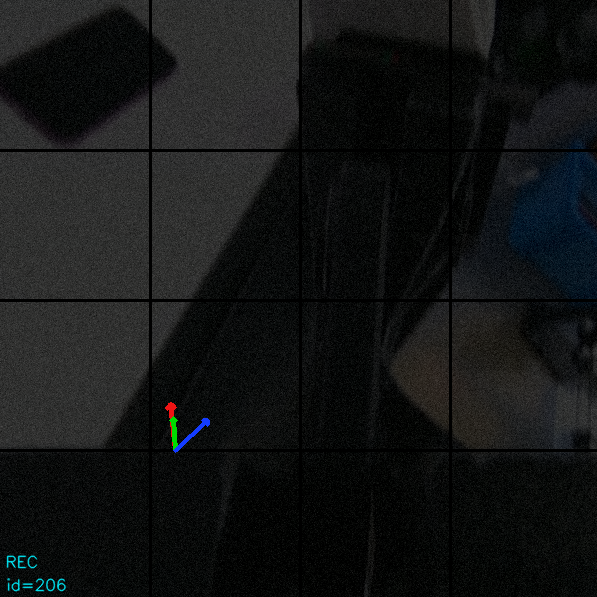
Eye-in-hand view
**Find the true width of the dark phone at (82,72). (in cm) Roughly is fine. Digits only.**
7

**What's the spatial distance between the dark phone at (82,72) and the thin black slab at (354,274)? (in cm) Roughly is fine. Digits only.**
42

